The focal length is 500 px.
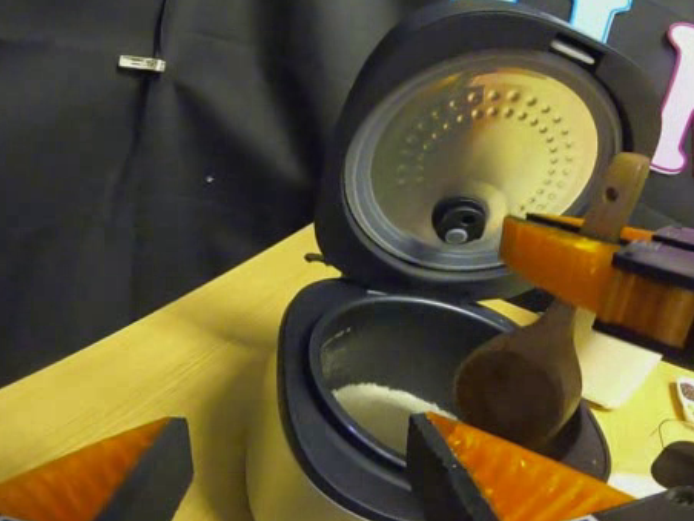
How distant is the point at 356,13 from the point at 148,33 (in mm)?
408

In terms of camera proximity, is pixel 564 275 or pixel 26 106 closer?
pixel 564 275

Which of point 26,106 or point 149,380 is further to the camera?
point 26,106

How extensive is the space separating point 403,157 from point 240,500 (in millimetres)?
323

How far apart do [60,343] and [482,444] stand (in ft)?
3.48

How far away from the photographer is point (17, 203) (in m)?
0.69

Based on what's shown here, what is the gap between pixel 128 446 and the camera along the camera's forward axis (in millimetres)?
123

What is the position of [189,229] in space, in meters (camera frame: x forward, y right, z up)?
(1.007, -0.335, 0.070)

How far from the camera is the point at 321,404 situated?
270 mm

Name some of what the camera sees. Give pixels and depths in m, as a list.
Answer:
- wooden spoon [524, 383]: 0.253 m
- counter [180, 391]: 0.433 m
- rice cooker [332, 497]: 0.221 m

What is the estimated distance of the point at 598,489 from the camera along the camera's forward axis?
9.6 cm

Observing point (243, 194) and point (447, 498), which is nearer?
point (447, 498)

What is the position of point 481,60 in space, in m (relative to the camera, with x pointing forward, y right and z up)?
(0.271, 0.086, 0.136)

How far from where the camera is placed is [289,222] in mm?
986

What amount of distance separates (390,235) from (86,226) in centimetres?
74.8

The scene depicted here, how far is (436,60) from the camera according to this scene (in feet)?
0.88

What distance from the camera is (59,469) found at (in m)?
0.10

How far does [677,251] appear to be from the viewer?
0.16m
